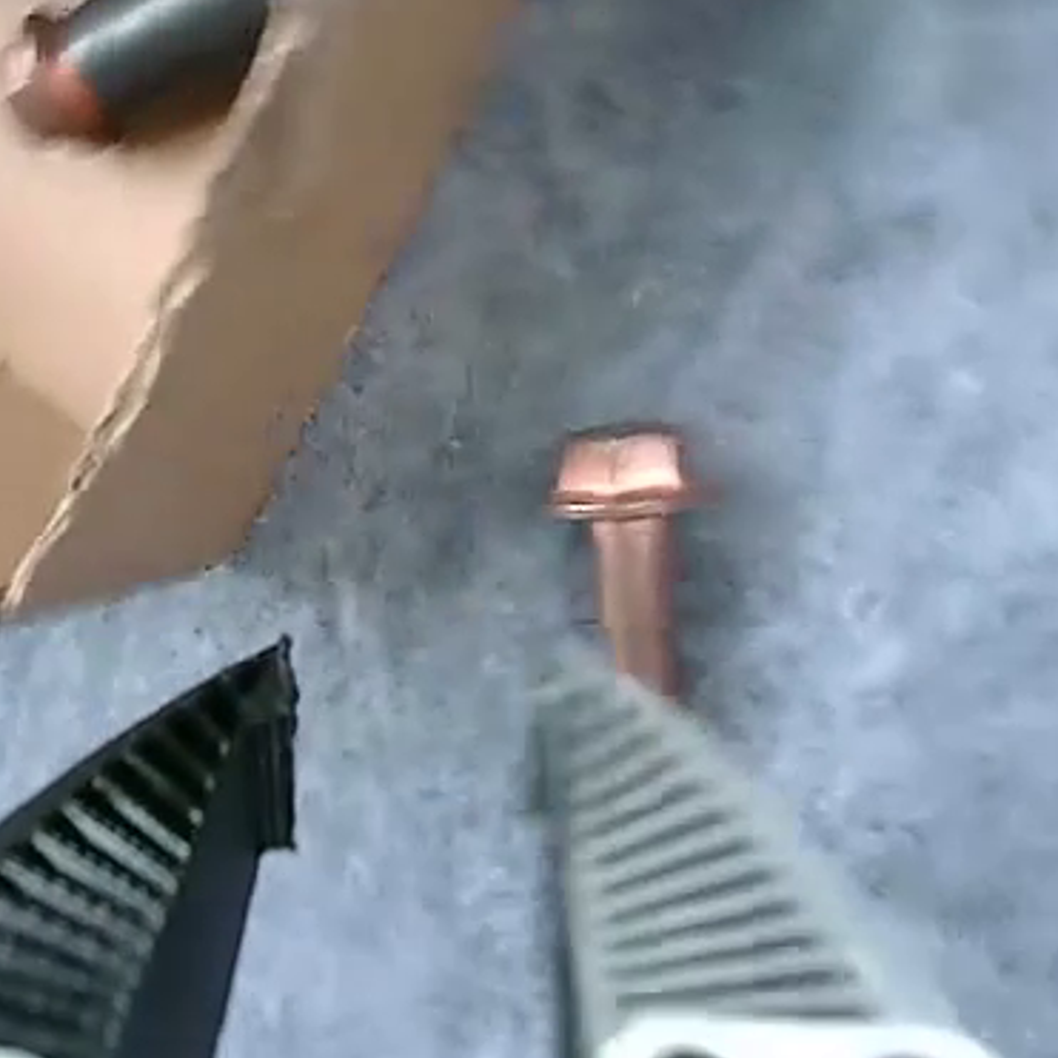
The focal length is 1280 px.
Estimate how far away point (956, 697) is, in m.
0.143
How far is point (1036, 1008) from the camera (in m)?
0.141
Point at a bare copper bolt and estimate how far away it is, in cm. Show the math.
Position in the image: (625, 534)
Endpoints: (611, 647), (623, 434)
Apparent size = sqrt((623 - 611)**2 + (647 - 434)**2) = 213 px
Physical size ~ 2.6 cm
Depth = focal length * physical size / apparent size = 1280 * 2.6 / 213 = 15.6 cm
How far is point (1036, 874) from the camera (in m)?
0.140
